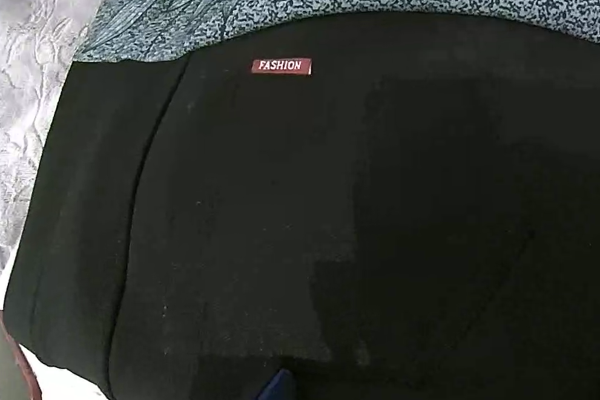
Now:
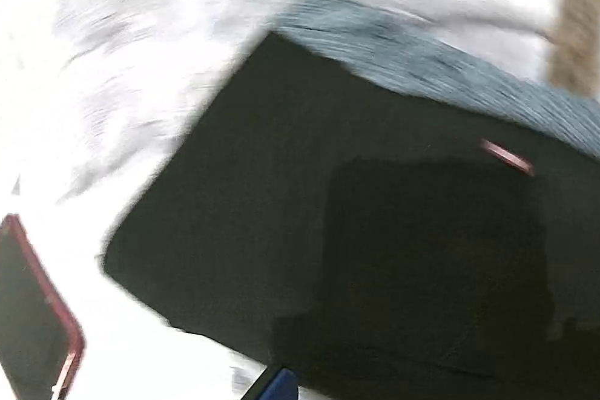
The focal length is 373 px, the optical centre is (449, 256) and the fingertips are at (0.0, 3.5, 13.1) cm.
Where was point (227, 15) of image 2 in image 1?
[54, 69]
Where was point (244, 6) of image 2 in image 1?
[62, 54]
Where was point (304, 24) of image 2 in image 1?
[102, 40]
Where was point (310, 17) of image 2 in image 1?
[106, 30]
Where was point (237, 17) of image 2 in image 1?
[60, 66]
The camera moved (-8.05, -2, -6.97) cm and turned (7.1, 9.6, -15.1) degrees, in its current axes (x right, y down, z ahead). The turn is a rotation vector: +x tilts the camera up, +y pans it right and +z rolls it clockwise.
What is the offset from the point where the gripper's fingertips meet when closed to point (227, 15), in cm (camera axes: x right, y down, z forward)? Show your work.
In image 1: (54, 69)
Lens distortion: too large to triangulate
Depth by eye: about 14.2 cm
Right of the camera: about -11.9 cm
Down from the camera: about -12.9 cm
Offset = (right, down, depth) - fingertips = (-11.9, -12.9, 14.2) - (0.0, 3.5, 13.1) = (-11.9, -16.4, 1.1) cm
If I closed now, would that point be between the fingertips? no
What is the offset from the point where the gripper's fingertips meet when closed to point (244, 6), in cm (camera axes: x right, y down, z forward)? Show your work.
In image 1: (62, 54)
Lens distortion: too large to triangulate
Depth by eye: about 14.5 cm
Right of the camera: about -11.1 cm
Down from the camera: about -13.6 cm
Offset = (right, down, depth) - fingertips = (-11.1, -13.6, 14.5) - (0.0, 3.5, 13.1) = (-11.1, -17.1, 1.4) cm
If I closed now, would that point be between the fingertips? no
